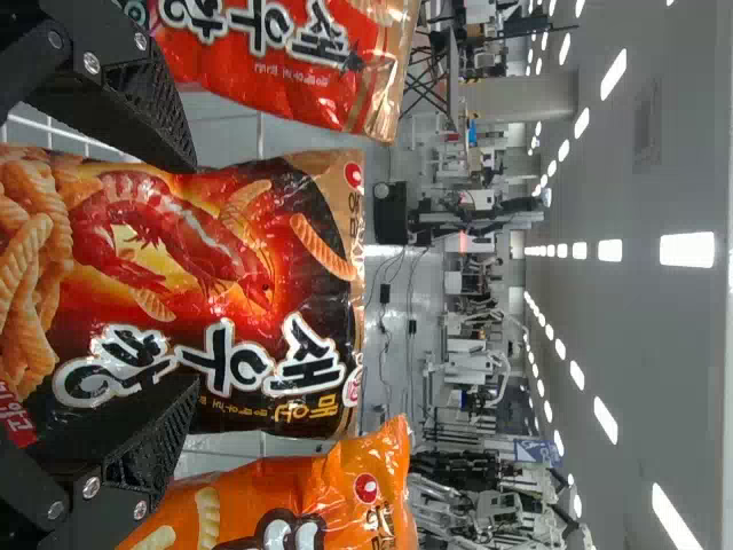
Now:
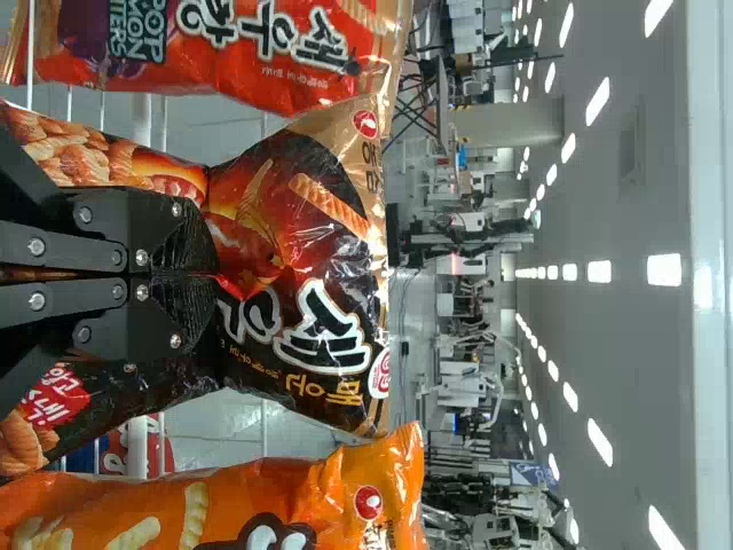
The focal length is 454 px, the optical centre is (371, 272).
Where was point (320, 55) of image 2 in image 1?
[318, 50]
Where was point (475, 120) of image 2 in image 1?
[486, 95]
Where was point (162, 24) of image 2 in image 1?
[143, 16]
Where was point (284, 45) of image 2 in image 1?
[279, 39]
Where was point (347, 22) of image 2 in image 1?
[349, 12]
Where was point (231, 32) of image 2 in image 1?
[220, 25]
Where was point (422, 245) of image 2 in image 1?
[430, 224]
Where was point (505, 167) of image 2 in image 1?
[516, 143]
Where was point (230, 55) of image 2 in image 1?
[219, 51]
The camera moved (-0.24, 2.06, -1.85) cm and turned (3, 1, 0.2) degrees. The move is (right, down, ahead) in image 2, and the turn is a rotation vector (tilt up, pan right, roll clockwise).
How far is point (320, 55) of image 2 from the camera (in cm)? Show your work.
Match in image 1: (318, 50)
Lens distortion: small
With the camera's turn undone = (318, 50) rotated by (-3, -1, -0.2) degrees = (311, 78)
Parallax in y = 78 - 55 = 23 px
Pixels from centre = 78 - 272 = -194 px
Depth = (focal length * move down - pixels from centre * move ahead) / parallax = (454 * 2.06 - (-194) * (-1.85)) / 23 = (935.24 - 358.9) / 23 = 576.34 / 23 = 25.1 cm
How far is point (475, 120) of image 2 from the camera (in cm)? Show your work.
Match in image 1: (486, 95)
Lens distortion: small
With the camera's turn undone = (486, 95) rotated by (-3, -1, -0.2) degrees = (475, 122)
Parallax in y = 122 - 120 = 2 px, too small to triangulate
Depth by eye ~ 618.3 cm
